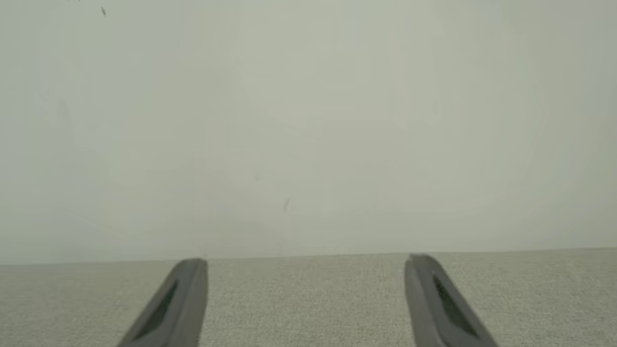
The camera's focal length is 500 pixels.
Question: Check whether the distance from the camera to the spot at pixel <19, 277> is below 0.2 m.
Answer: No.

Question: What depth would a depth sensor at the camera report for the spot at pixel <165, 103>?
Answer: 0.625 m.

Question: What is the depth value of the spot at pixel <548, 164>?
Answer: 0.578 m.

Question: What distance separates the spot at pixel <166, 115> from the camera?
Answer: 0.629 m.

